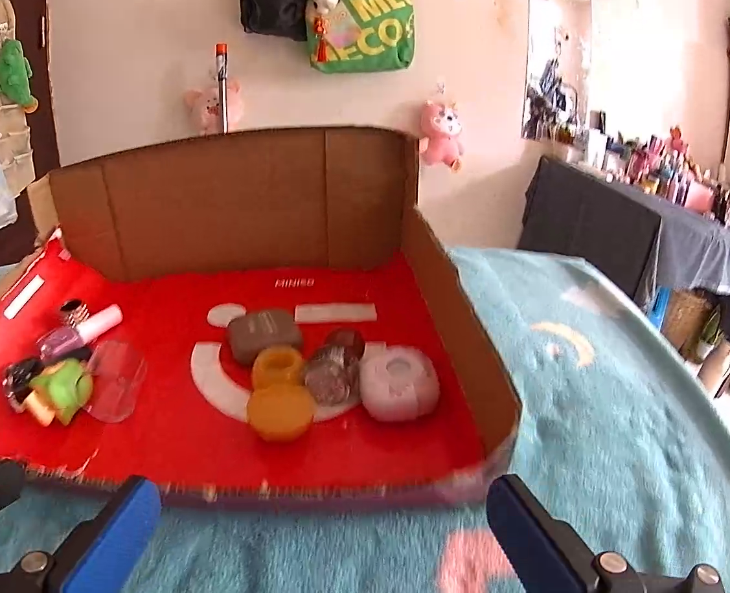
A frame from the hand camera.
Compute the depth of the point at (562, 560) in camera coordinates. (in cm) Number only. 6.2
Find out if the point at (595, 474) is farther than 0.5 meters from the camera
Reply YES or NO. NO.
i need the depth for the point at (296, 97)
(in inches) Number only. 47.9
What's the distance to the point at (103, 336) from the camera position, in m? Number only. 0.274
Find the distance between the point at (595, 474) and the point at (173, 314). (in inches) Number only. 13.1
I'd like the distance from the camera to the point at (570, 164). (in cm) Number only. 126.4
